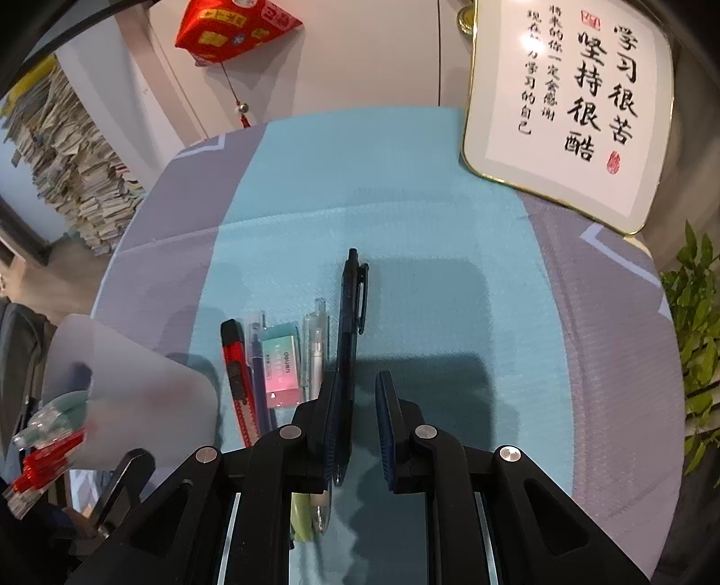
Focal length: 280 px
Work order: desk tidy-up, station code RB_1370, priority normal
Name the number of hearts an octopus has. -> Three hearts
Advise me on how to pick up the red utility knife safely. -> Make sure the blade is fully retracted, then grip the knife by the middle of its handle.
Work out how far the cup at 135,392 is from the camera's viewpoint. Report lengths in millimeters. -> Estimated at 89 millimetres.
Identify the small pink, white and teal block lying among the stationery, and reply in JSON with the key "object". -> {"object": "eraser"}
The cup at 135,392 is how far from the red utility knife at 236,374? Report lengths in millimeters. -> My estimate is 66 millimetres.
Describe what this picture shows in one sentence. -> A black two-fingered gripper reaches over a blue and purple cloth-covered surface holding pens, a utility knife, an eraser and a tipped translucent cup, with a framed sign of Chinese writing nearby.
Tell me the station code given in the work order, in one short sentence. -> The station code is RB_1370.
